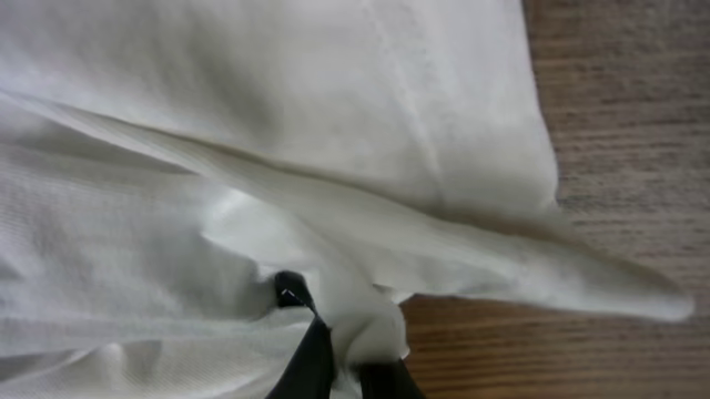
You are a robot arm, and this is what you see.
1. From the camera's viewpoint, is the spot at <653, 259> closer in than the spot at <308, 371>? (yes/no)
No.
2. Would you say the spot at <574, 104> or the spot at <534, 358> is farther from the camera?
The spot at <534, 358>.
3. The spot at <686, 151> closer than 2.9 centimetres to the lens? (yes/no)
No.
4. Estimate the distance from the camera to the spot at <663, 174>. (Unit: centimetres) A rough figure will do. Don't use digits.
Seven centimetres.
